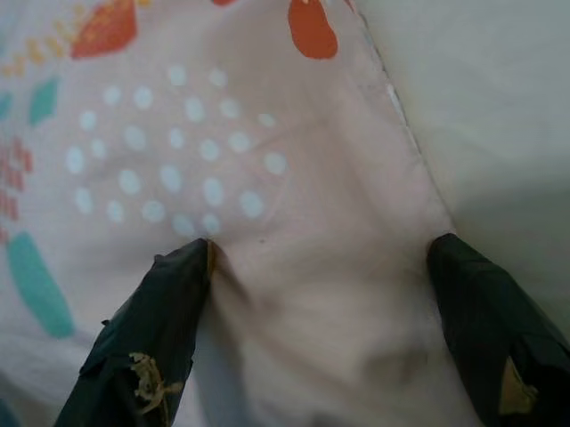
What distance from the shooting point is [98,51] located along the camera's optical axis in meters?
0.104

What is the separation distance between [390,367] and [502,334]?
32 mm

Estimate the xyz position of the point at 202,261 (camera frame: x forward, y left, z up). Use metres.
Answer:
(0.089, 0.020, -0.013)

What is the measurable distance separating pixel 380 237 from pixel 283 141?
0.117 feet

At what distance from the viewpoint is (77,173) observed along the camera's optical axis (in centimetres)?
10.4

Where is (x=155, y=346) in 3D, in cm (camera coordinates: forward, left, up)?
(6.7, 2.4, -2.6)

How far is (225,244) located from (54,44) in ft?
0.265

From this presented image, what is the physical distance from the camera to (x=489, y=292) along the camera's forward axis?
0.075m

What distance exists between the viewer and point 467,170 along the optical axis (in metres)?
0.097

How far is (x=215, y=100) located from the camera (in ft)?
0.310

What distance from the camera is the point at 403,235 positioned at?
9.6cm

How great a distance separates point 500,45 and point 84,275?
0.430 ft

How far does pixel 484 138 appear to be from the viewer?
96mm

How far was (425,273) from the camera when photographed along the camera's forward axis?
0.097 metres

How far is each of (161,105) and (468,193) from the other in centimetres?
8.6

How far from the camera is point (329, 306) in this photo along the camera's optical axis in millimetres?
94

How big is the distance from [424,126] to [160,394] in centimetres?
9.1

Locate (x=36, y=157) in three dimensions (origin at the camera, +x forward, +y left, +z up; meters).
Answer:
(0.110, 0.076, 0.016)
